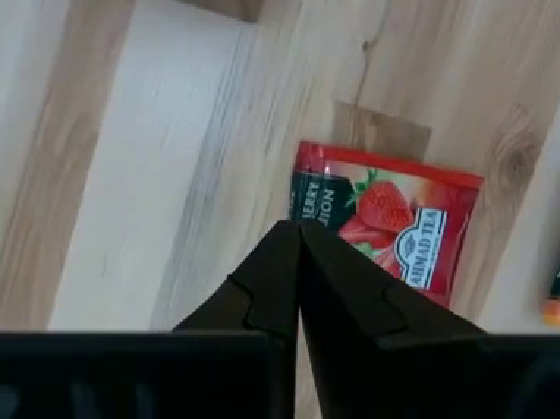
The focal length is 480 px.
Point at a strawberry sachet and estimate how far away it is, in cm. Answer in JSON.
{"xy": [395, 204], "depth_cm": 19.0}
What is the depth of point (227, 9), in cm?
17.7
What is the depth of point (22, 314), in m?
0.21
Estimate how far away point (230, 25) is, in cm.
19.4
